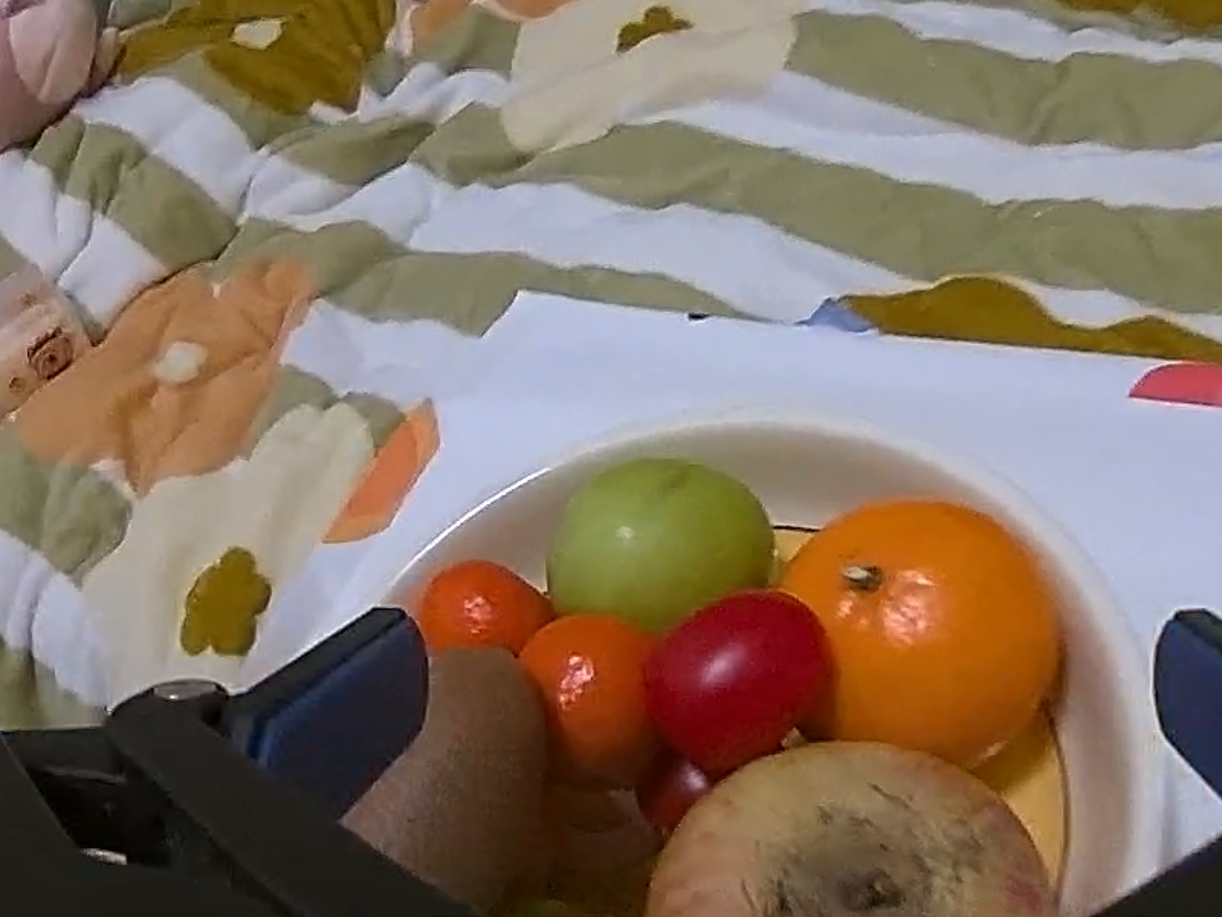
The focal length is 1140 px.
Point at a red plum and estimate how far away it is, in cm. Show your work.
Location: (737, 680)
Edge pixels: (654, 727), (824, 631)
Span in the image = √((824 − 654)² + (727 − 631)²) = 195 px
Real span ≈ 3.7 cm
Distance from the camera = focal length × real span / span in the image = 1140 × 3.7 / 195 = 21.6 cm
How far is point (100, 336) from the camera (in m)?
0.779
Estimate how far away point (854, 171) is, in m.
0.712
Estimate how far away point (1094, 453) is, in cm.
30.1
